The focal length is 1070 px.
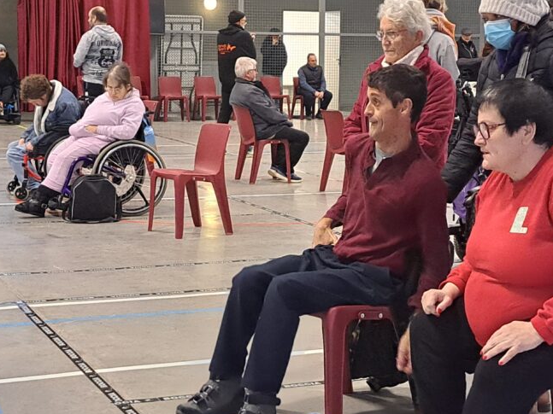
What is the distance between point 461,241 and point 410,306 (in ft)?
5.27

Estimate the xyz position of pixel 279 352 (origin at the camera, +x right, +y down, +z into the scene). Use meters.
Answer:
(0.01, 0.45, 3.27)

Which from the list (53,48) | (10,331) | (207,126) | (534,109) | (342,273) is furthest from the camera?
(53,48)

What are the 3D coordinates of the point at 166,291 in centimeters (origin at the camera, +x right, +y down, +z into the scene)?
(-57, 44, 554)

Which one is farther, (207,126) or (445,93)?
(207,126)

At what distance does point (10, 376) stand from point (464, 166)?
186 centimetres

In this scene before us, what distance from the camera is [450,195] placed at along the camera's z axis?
347 cm

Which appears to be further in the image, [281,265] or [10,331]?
[10,331]

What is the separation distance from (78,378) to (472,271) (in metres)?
1.82

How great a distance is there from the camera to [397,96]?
133 inches

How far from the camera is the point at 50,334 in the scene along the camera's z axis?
4672 mm

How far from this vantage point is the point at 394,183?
133 inches

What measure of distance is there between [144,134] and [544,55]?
192 inches

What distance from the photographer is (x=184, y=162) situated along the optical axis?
1168cm

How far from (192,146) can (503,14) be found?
34.2 ft

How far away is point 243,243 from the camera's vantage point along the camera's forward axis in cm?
694

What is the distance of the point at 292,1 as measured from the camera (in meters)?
21.7

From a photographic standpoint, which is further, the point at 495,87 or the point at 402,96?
the point at 402,96

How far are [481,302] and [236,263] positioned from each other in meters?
3.67

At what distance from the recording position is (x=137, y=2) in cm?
1927

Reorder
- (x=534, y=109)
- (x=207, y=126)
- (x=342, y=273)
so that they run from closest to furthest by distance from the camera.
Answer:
(x=534, y=109) → (x=342, y=273) → (x=207, y=126)

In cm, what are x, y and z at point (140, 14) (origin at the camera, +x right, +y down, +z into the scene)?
(-243, -344, 1931)

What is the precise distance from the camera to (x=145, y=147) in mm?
7860
